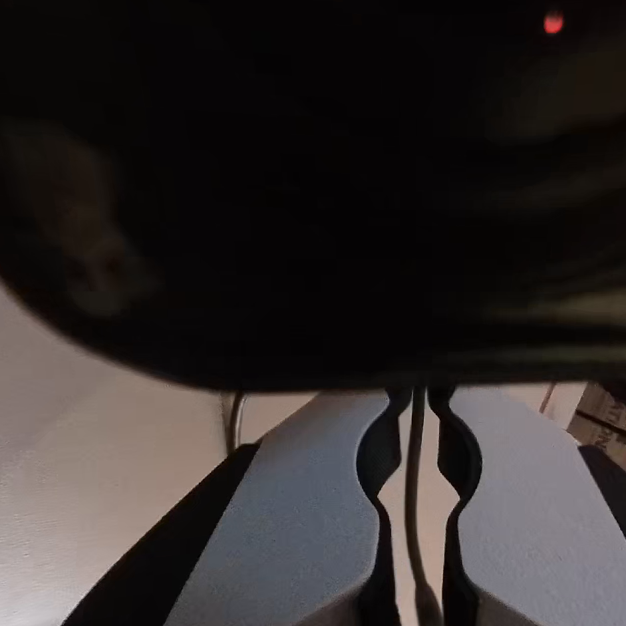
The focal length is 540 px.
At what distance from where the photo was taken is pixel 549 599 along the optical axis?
0.059m

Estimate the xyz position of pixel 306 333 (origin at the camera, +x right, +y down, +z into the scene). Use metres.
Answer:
(0.000, 0.002, 0.044)

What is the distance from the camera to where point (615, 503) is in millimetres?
72

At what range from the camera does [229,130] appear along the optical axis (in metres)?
0.042

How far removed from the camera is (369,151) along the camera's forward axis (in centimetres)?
4.2

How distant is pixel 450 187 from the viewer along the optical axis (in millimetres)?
42

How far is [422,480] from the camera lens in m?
0.372

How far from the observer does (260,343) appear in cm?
4.5

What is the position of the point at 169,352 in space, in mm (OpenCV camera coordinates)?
(-10, 4, 45)

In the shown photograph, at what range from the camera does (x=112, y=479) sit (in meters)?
0.188

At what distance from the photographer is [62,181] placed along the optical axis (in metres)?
0.040

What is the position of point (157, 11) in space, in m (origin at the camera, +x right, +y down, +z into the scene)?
(-0.009, -0.018, 0.040)
